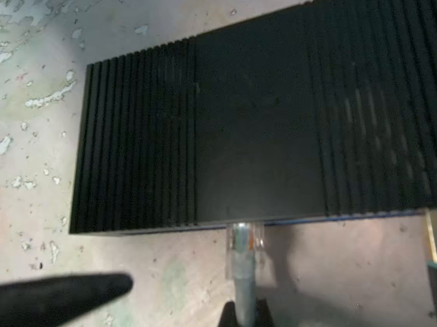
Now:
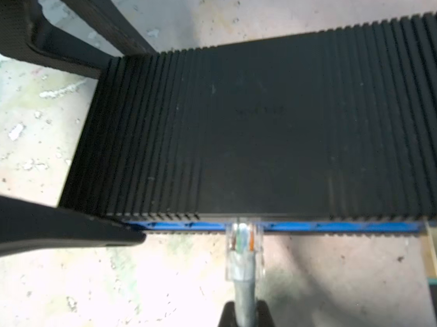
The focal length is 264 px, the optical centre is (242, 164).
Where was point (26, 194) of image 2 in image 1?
[17, 214]
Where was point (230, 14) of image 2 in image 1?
[227, 4]
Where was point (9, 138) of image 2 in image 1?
out of view
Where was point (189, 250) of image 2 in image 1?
[184, 287]
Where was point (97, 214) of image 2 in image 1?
moved
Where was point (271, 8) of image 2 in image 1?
out of view
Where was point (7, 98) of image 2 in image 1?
out of view
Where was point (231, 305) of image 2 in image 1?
on the gripper
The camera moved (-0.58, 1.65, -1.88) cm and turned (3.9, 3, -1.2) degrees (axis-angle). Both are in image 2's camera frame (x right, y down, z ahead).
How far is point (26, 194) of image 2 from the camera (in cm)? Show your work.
Match in image 1: (17, 214)
Lens distortion: small
With the camera's turn undone = (17, 214) rotated by (-3.9, -3, 1.2) degrees = (-13, 231)
Disparity in x = -13 - 26 = -39 px
Pixels from centre = -13 - 242 = -255 px
Depth = (focal length · move right - pixels from centre · move ahead) / disparity = (264 · (-0.58) - (-255) · (-1.88)) / (-39) = (-153.12 - 479.4) / (-39) = -632.52 / (-39) = 16.2 cm
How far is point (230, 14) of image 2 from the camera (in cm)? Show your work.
Match in image 1: (227, 4)
Lens distortion: small, but non-square pixels can throw off triangulation
Depth ≈ 15.3 cm
